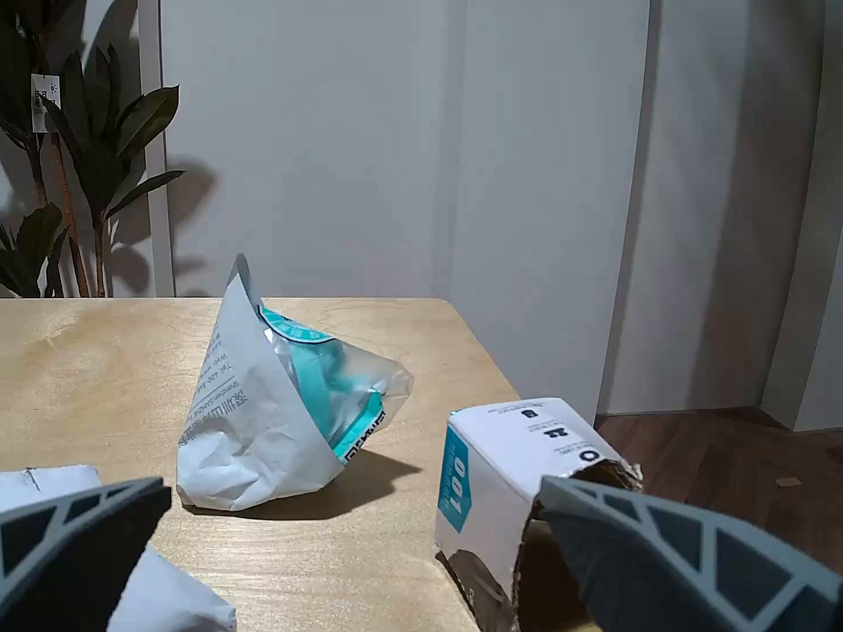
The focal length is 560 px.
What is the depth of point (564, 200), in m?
1.49
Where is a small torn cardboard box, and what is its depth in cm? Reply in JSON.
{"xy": [504, 448], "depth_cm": 16.3}
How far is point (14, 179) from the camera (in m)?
1.35
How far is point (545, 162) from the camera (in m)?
1.45
